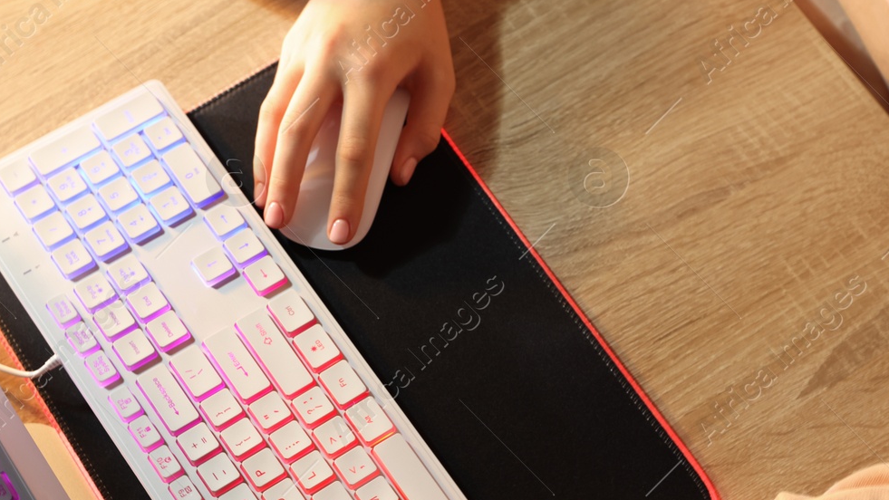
Question: What's the depth to the white computer mouse seen at (325, 173)? Tell me briefly.
Answer: I'd say 69.8 centimeters.

